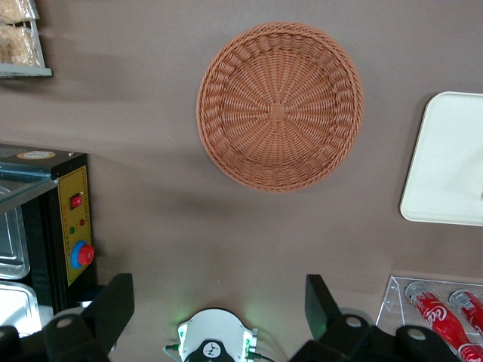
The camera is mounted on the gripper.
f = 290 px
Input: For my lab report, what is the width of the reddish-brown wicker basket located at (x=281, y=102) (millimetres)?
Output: 289
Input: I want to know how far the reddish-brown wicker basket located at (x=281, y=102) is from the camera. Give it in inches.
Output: 21.6
